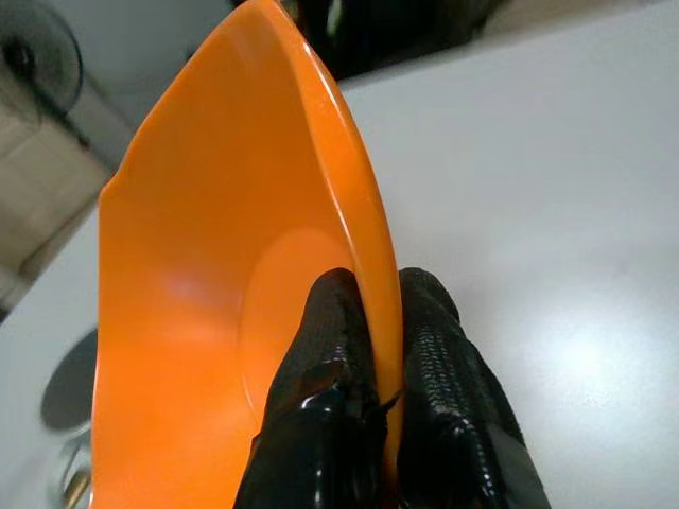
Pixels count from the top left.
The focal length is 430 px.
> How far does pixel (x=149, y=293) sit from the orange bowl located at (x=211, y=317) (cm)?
3.4 cm
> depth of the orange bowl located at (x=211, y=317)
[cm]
19.5 cm
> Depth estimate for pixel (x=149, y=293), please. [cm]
20.1 cm
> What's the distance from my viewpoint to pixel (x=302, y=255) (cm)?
15.4 cm
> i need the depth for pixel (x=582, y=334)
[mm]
232 mm
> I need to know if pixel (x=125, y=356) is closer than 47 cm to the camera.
yes
